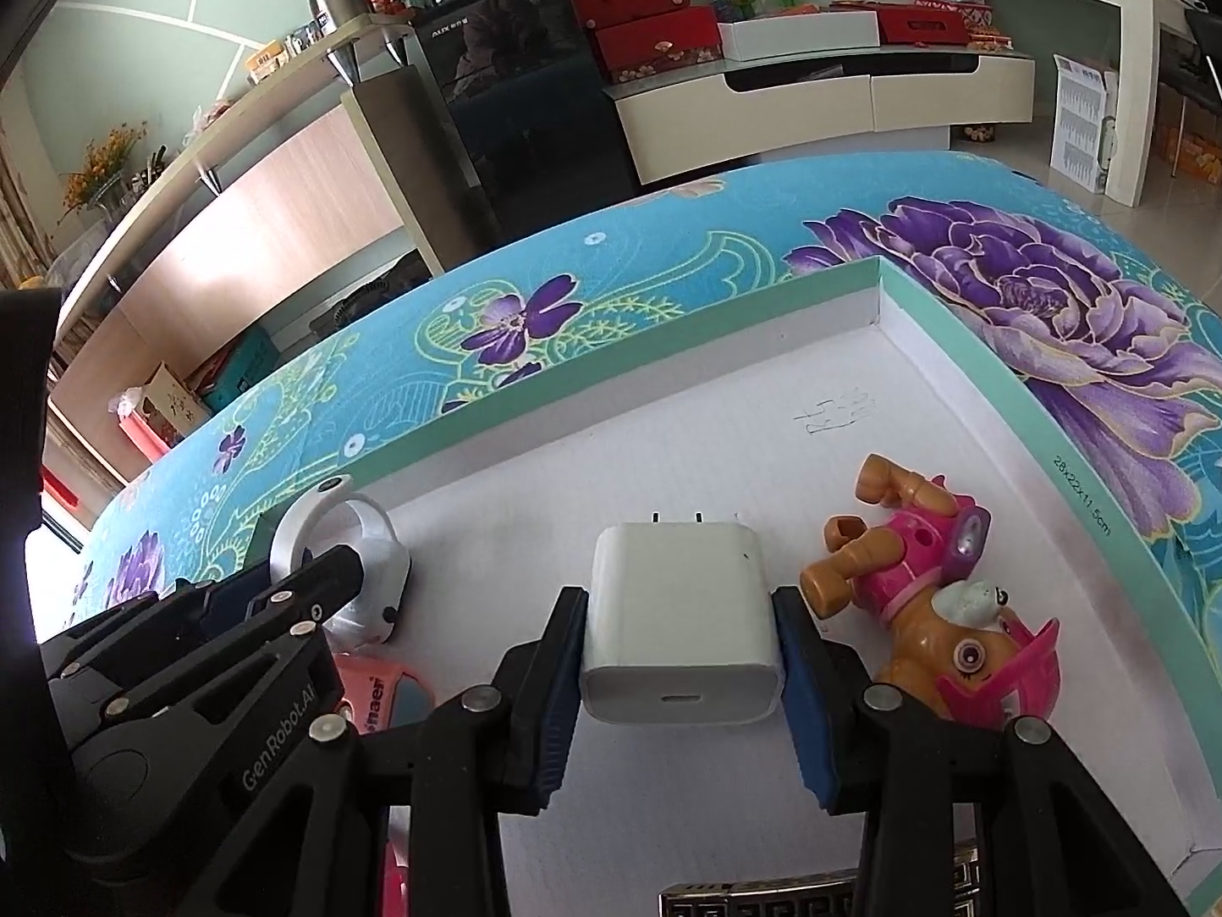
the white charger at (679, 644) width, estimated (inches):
1.5
